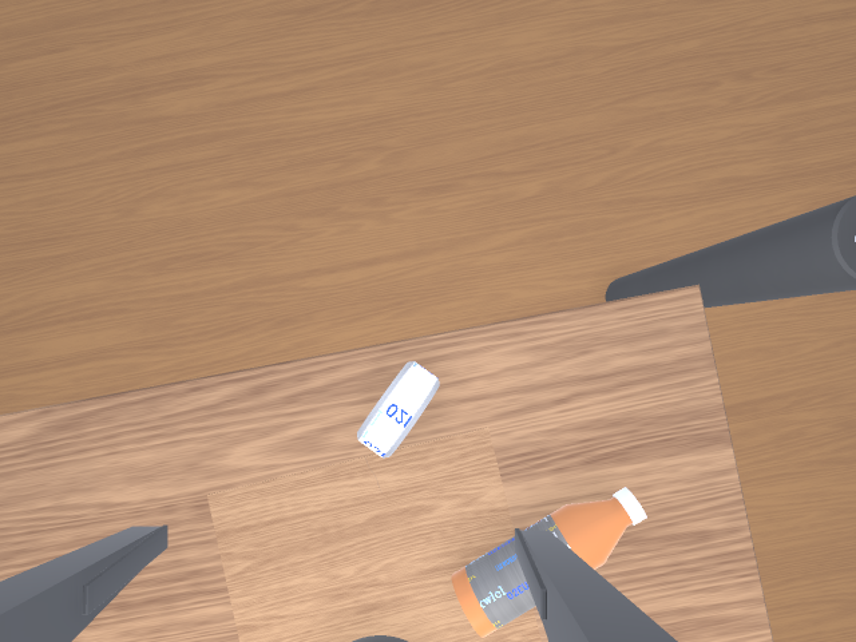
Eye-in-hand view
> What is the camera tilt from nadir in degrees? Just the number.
3
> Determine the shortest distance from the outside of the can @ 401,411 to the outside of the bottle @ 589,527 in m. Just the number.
0.124
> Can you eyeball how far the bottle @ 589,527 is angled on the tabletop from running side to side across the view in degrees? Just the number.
32
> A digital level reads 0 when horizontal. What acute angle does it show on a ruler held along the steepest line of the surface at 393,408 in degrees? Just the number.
6
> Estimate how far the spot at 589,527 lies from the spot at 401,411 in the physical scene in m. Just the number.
0.192
